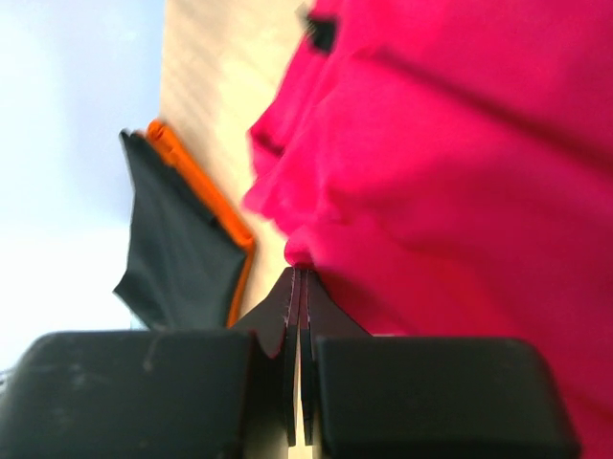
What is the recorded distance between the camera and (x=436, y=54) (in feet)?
0.408

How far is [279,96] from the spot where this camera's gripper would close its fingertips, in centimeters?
10.6

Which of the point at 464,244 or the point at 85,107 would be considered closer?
the point at 464,244

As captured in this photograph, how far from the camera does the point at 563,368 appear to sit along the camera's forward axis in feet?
0.380

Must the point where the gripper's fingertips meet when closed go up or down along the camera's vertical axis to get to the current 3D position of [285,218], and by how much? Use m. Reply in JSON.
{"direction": "up", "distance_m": 0.024}

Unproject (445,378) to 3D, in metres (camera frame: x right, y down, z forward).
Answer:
(0.012, 0.013, 0.032)

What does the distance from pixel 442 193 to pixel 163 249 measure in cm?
28.4

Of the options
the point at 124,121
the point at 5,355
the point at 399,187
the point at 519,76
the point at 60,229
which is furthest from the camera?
the point at 5,355

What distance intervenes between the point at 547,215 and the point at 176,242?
0.273 metres

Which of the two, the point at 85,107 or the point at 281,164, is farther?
the point at 85,107

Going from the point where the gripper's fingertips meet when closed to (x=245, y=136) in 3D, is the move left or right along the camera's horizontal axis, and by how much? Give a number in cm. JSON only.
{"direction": "left", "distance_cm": 4.0}

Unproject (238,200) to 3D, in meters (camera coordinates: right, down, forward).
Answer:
(-0.051, -0.021, 0.279)

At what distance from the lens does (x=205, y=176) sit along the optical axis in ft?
1.021

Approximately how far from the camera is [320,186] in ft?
0.539

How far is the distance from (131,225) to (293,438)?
0.384 metres

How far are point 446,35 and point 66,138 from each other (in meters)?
0.447

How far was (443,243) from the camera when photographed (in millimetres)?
130

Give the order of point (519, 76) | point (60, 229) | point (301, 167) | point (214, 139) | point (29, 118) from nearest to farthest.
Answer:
point (519, 76)
point (301, 167)
point (214, 139)
point (29, 118)
point (60, 229)

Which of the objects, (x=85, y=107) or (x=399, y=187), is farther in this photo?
(x=85, y=107)

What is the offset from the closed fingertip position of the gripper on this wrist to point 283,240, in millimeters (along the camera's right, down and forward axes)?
(-13, -11, 92)

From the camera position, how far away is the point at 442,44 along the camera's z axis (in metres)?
0.122

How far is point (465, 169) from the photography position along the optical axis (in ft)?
0.384

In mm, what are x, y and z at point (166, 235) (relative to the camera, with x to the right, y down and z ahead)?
(-126, 6, 334)

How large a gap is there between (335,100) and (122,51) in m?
0.350

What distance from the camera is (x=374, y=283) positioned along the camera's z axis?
13.1cm

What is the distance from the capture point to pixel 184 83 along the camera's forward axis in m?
0.317

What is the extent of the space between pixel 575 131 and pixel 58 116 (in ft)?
1.548
